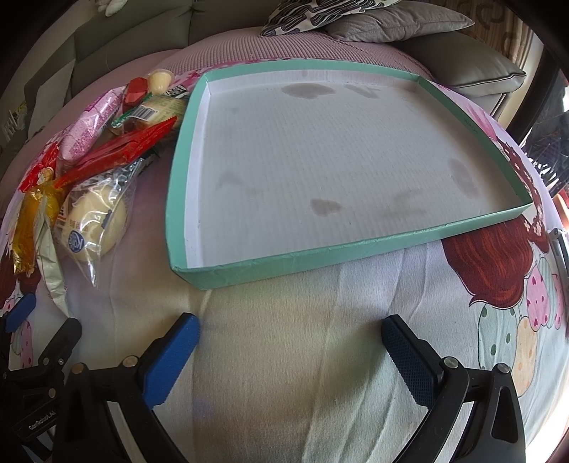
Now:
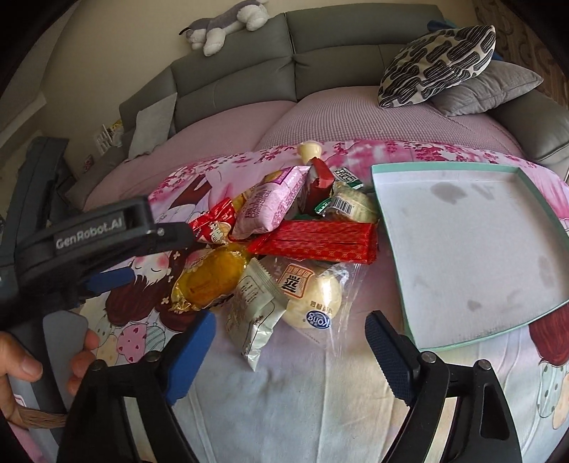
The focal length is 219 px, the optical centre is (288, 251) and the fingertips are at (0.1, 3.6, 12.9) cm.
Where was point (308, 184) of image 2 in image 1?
[122, 105]
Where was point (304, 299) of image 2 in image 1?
[68, 220]
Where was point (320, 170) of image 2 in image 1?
[134, 85]
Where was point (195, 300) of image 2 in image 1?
[27, 257]
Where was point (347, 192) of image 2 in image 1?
[157, 100]
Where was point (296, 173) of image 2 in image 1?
[110, 96]
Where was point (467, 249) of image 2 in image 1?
[320, 137]
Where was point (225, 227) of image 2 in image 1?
[47, 171]
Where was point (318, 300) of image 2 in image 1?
[75, 217]
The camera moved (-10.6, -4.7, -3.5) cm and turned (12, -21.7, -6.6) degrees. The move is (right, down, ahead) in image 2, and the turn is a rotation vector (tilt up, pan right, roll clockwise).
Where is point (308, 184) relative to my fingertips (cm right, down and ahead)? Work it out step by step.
In image 1: (122, 105)
Lens distortion: too large to triangulate
Depth ≈ 24.6 cm
Right of the camera ≈ 2.3 cm
Down from the camera ≈ -7.8 cm
From the fingertips = (right, down, depth) − fingertips = (2.3, -7.8, 24.6) − (0.1, 3.6, 12.9) = (2.2, -11.4, 11.7) cm
Between the fingers? no
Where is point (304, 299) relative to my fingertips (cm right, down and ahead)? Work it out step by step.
In image 1: (68, 220)
Lens distortion: too large to triangulate
Depth ≈ 16.3 cm
Right of the camera = (x − centre x) × depth ÷ focal length = (304 − 288) × 16.3 ÷ 219 = 1.2 cm
Down from the camera = (y − centre y) × depth ÷ focal length = (299 − 251) × 16.3 ÷ 219 = 3.6 cm
From the fingertips = (right, down, depth) − fingertips = (1.2, 3.6, 16.3) − (0.1, 3.6, 12.9) = (1.1, 0.0, 3.4) cm
Between the fingers? no
